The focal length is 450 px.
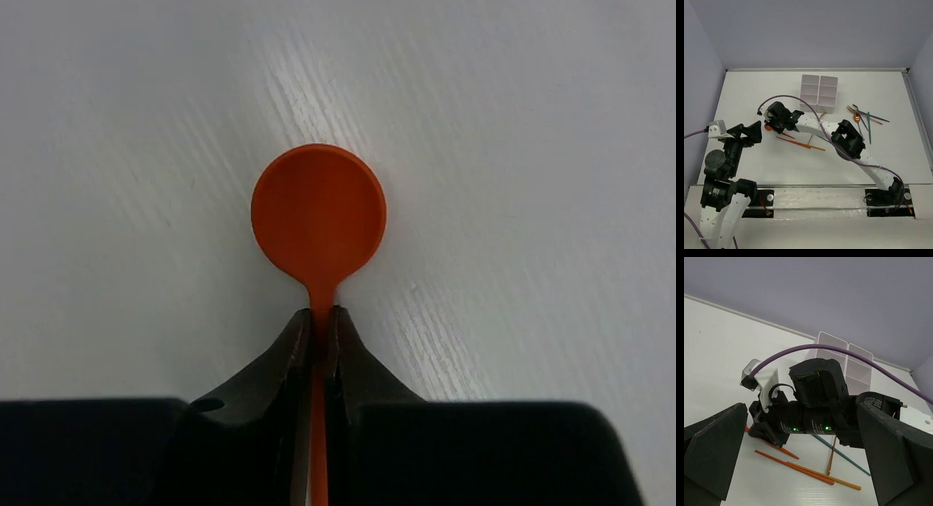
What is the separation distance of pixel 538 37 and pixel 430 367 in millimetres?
113

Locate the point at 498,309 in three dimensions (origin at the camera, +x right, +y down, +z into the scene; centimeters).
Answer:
(5.4, 1.9, 14.9)

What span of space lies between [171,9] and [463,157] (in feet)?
0.332

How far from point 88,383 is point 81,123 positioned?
8.3cm

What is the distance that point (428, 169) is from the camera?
14.4cm

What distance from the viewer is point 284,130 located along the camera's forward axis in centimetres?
14.1

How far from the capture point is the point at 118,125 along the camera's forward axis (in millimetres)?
138

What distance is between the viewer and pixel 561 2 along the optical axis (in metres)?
0.141

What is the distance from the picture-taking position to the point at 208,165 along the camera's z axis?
0.140 meters

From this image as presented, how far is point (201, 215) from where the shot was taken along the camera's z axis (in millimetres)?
142

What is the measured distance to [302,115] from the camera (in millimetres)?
141

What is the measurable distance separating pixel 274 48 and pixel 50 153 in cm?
7.7

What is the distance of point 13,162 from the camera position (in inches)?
5.41

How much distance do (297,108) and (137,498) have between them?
0.127m

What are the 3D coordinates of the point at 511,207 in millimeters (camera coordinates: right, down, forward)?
(57, -15, 146)

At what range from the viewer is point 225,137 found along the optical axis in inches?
5.51

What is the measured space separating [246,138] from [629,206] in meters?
0.127

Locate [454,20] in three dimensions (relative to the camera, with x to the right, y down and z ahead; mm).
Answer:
(37, -73, 140)
